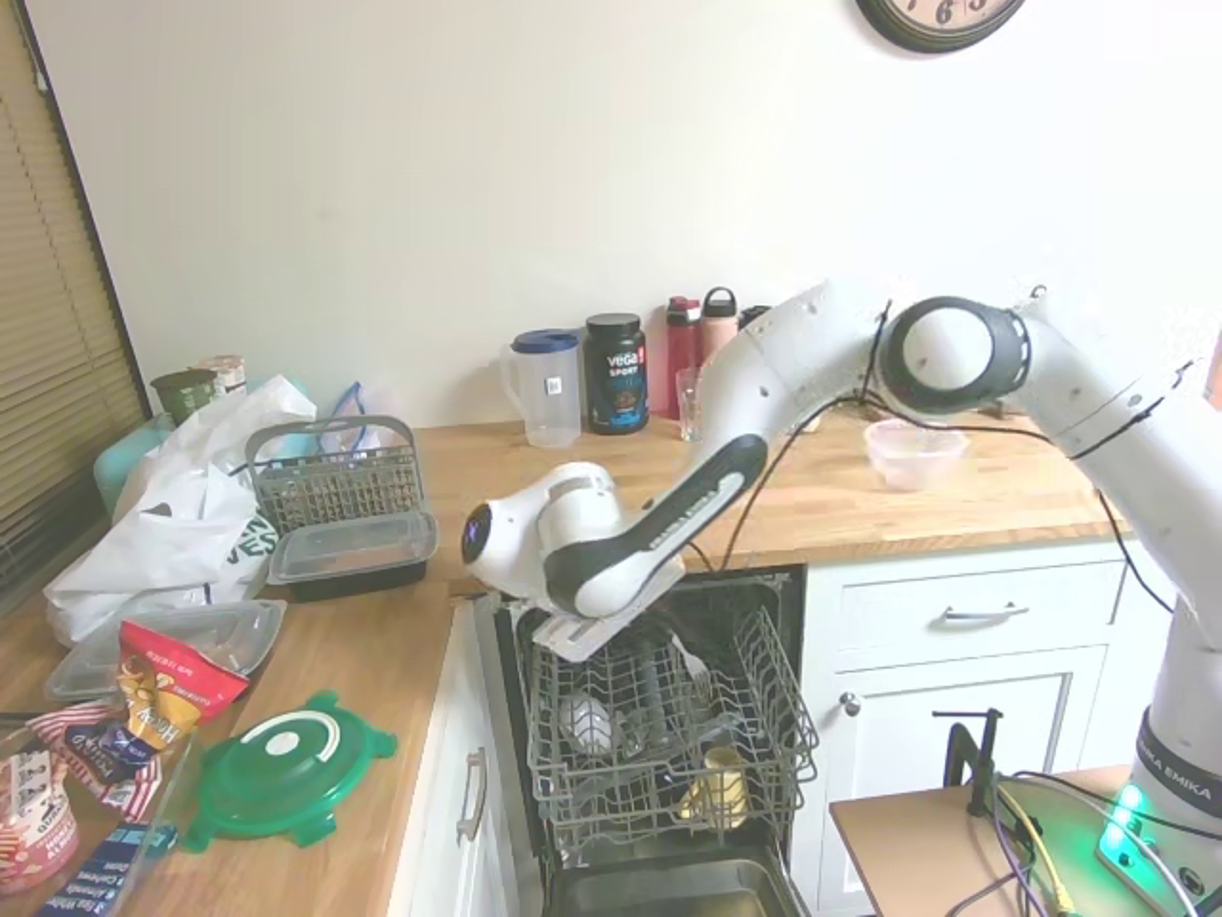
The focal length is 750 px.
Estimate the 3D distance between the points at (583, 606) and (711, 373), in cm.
25.6
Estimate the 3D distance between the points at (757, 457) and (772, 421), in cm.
3.7
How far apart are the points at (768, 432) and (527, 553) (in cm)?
28.9
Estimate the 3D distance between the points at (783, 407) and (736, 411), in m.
0.044
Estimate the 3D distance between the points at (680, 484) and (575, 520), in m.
0.125
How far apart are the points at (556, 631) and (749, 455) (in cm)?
37.5
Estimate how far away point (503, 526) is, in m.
0.797
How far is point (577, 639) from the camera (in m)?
0.947
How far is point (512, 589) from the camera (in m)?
0.836
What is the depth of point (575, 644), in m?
0.953
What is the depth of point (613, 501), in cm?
79.8
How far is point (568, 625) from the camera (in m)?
0.927
